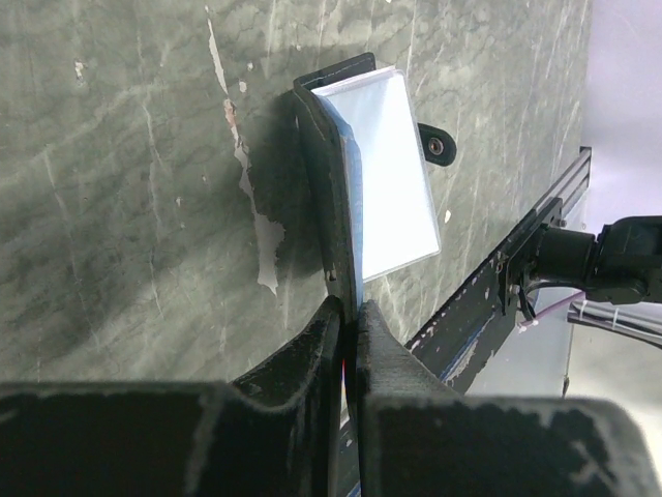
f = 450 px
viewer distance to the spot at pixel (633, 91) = 609 mm
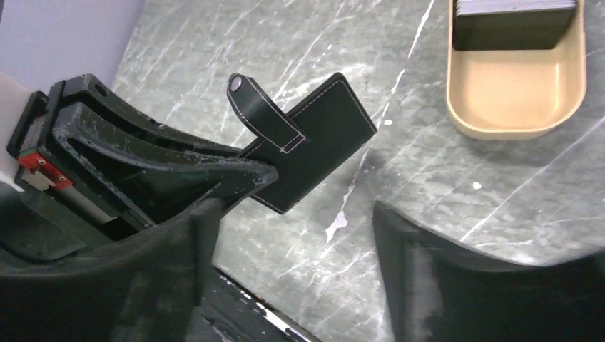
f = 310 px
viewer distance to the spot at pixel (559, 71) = 284 mm
